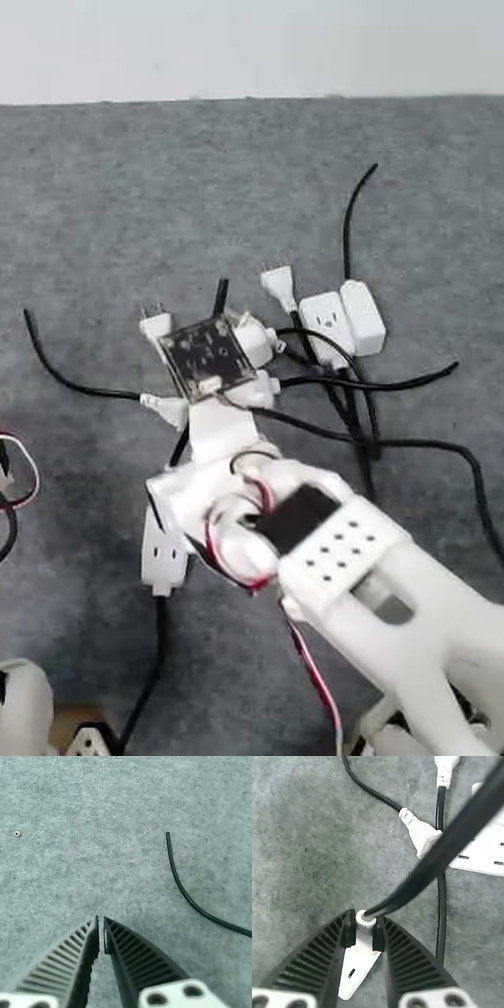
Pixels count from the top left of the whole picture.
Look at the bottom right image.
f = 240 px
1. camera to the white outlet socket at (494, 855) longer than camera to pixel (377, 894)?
Nope.
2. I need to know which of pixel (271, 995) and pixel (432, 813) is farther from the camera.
pixel (432, 813)
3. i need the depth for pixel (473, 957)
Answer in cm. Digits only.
16.3
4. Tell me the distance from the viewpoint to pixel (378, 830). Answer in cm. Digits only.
18.7
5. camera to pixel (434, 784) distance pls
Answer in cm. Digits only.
18.2
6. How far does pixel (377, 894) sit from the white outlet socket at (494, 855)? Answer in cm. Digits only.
8.4
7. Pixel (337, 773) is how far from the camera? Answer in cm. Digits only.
19.9
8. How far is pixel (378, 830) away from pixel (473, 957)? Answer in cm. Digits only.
11.4
